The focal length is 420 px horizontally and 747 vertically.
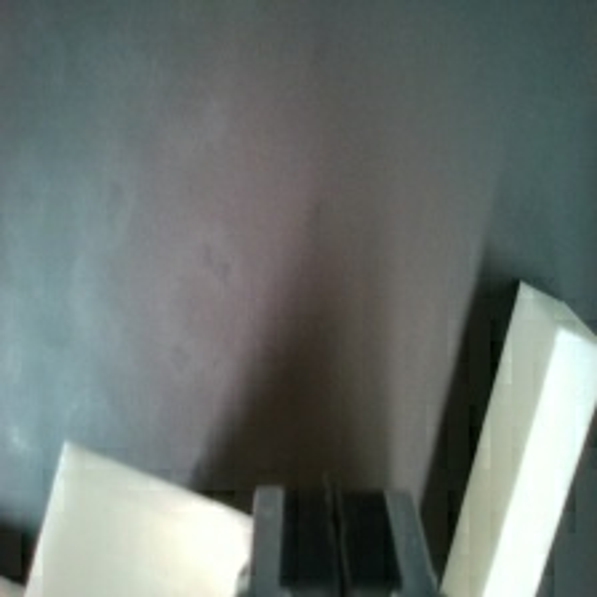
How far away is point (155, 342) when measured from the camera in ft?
0.603

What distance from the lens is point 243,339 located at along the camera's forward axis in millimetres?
183

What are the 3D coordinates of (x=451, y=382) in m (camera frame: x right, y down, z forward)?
(0.065, 0.022, 0.184)

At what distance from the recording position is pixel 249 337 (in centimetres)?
18.2

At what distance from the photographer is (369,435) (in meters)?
0.190

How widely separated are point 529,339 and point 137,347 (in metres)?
0.162

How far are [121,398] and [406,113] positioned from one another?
0.141 meters

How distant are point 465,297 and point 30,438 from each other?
197 millimetres

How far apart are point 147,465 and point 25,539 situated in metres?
0.067

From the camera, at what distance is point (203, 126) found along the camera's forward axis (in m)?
0.167

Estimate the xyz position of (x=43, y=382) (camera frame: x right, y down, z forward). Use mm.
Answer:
(-115, 22, 188)

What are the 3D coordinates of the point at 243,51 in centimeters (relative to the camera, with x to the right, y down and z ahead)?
(-2.3, -5.2, 16.1)

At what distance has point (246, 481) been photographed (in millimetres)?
195

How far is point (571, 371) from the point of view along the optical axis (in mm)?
151

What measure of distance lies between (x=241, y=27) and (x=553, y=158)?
0.125m

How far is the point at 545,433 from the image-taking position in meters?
0.156

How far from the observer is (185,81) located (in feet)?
0.537

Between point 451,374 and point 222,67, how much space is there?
0.120m
